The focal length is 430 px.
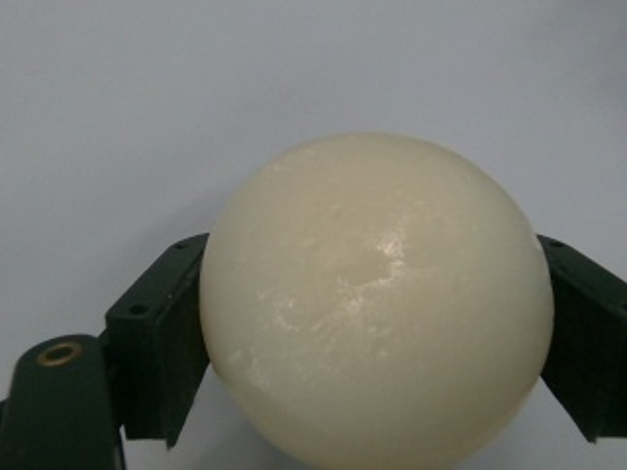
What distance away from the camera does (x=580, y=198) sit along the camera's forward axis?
15.1cm

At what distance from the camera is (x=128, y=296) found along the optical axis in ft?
0.238

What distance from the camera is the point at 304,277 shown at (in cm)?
6.9

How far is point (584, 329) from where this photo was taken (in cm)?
7.3

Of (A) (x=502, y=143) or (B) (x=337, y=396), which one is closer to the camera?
(B) (x=337, y=396)

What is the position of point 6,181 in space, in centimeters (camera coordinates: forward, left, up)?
(15.2, 10.9, 1.9)

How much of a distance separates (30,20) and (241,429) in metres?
0.197

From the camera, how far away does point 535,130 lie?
0.541 feet

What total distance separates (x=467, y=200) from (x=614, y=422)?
0.145ft

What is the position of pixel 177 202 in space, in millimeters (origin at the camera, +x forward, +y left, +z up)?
(148, 47, 11)

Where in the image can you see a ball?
(375,302)

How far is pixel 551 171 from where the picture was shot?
0.512 feet

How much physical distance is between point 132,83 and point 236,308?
14.0cm

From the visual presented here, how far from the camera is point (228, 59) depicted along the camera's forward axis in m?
0.180

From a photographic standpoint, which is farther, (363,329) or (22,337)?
(22,337)

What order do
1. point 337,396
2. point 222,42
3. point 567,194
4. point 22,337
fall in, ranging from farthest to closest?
1. point 222,42
2. point 567,194
3. point 22,337
4. point 337,396

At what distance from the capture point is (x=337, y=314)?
6.6 cm

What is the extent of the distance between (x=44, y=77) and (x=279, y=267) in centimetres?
16.4
